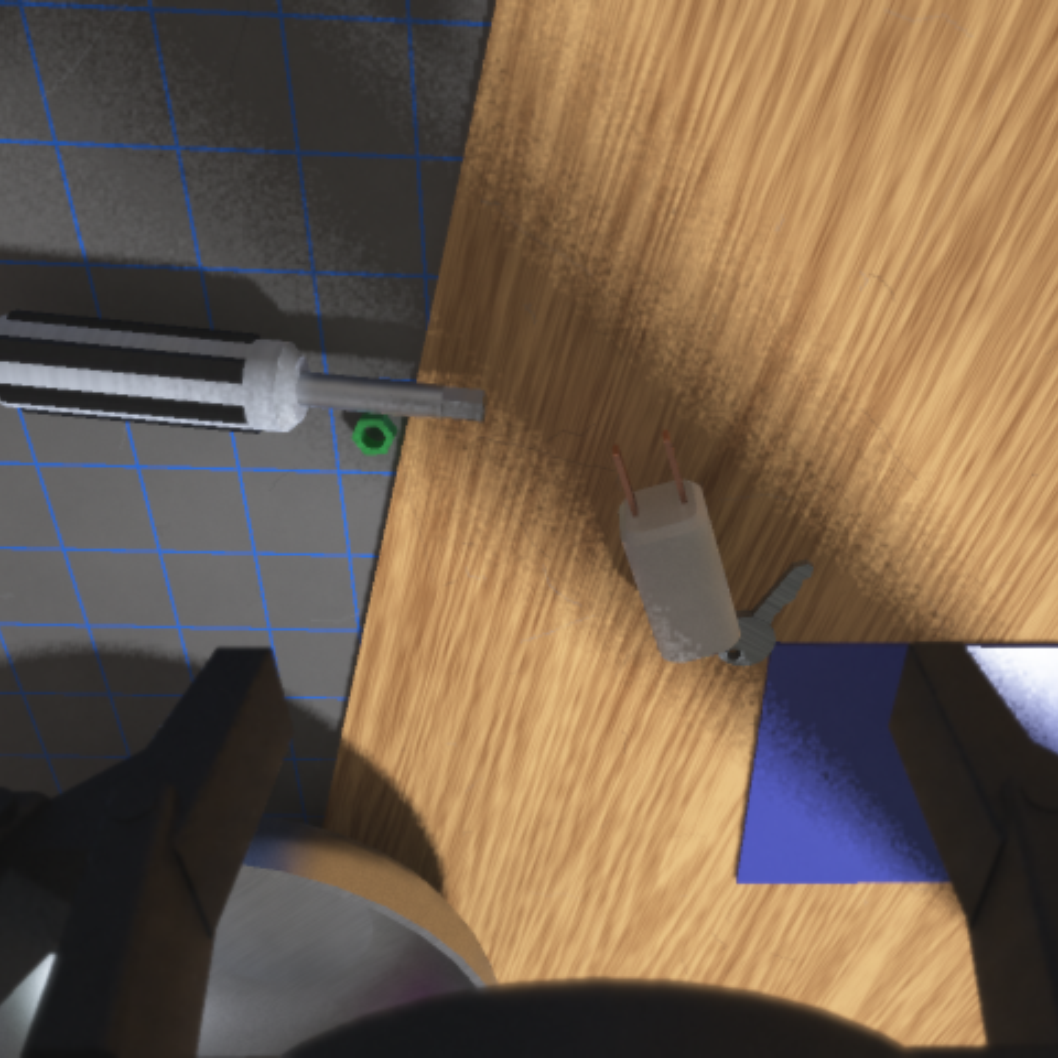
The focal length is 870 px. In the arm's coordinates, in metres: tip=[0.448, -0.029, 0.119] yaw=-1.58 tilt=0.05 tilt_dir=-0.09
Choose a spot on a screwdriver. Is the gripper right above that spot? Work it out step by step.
Screwdriver: pixel (184, 378)
Where the gripper would land: (589, 394)
Offset right in the picture ≈ -0.090 m
Offset up in the picture ≈ 0.012 m
Picture right, in the arm's axes = (cos(yaw), sin(yaw)) = (cos(-1.58), sin(-1.58)) = (-0.009, -1.000)
Picture up, in the arm's axes = (-sin(yaw), cos(yaw)) = (1.000, -0.009)
Move = offset right · picture right + offset up · picture up = -0.090 · (-0.009, -1.000) + 0.012 · (1.000, -0.009) = (0.013, 0.090) m
New position = tip + move = (0.448, -0.029) + (0.013, 0.090) = (0.461, 0.061) m
Length of the move = √(0.013² + 0.090²) = 0.091 m
Lined up (within 0.02 m)? 0.091 ≥ 0.02, so no
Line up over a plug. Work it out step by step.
Plug: pixel (677, 565)
Where the gripper would land: (589, 394)
Offset right in the picture ≈ 0.021 m
Offset up in the picture ≈ -0.035 m
Picture right, in the arm's axes = (cos(yaw), sin(yaw)) = (cos(-1.58), sin(-1.58)) = (-0.009, -1.000)
Picture up, in the arm's axes = (-sin(yaw), cos(yaw)) = (1.000, -0.009)
Move = offset right · picture right + offset up · picture up = 0.021 · (-0.009, -1.000) + (-0.035) · (1.000, -0.009) = (-0.035, -0.021) m
New position = tip + move = (0.448, -0.029) + (-0.035, -0.021) = (0.413, -0.050) m
Length of the move = √((-0.035)² + (-0.021)²) = 0.041 m
Lined up to begin with (within 0.02 m)? 0.041 ≥ 0.02, so no
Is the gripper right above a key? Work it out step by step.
Key: pixel (763, 616)
Where the gripper would land: (589, 394)
Offset right in the picture ≈ 0.050 m
Offset up in the picture ≈ -0.067 m
Picture right, in the arm's axes = (cos(yaw), sin(yaw)) = (cos(-1.58), sin(-1.58)) = (-0.009, -1.000)
Picture up, in the arm's axes = (-sin(yaw), cos(yaw)) = (1.000, -0.009)
Move = offset right · picture right + offset up · picture up = 0.050 · (-0.009, -1.000) + (-0.067) · (1.000, -0.009) = (-0.067, -0.049) m
New position = tip + move = (0.448, -0.029) + (-0.067, -0.049) = (0.381, -0.078) m
Length of the move = √((-0.067)² + (-0.049)²) = 0.083 m
Lined up (within 0.02 m)? 0.083 ≥ 0.02, so no
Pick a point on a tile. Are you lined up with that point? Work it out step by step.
Tile: pixel (849, 763)
Where the gripper would land: (589, 394)
Offset right in the picture ≈ 0.084 m
Offset up in the picture ≈ -0.127 m
Picture right, in the arm's axes = (cos(yaw), sin(yaw)) = (cos(-1.58), sin(-1.58)) = (-0.009, -1.000)
Picture up, in the arm's axes = (-sin(yaw), cos(yaw)) = (1.000, -0.009)
Move = offset right · picture right + offset up · picture up = 0.084 · (-0.009, -1.000) + (-0.127) · (1.000, -0.009) = (-0.128, -0.083) m
New position = tip + move = (0.448, -0.029) + (-0.128, -0.083) = (0.320, -0.112) m
Length of the move = √((-0.128)² + (-0.083)²) = 0.153 m
Lined up (within 0.02 m)? 0.153 ≥ 0.02, so no
